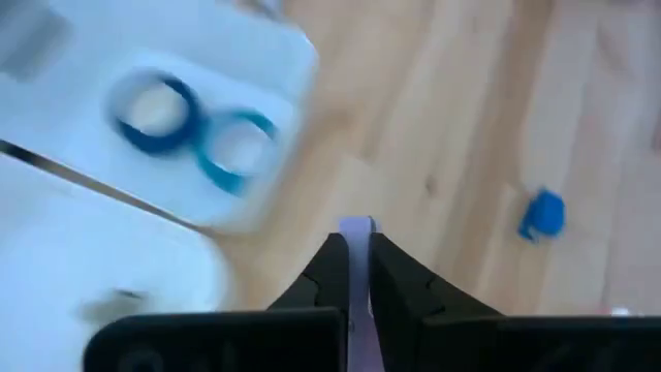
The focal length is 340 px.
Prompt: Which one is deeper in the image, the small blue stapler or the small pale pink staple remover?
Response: the small blue stapler

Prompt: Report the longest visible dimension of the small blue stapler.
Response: approximately 41 mm

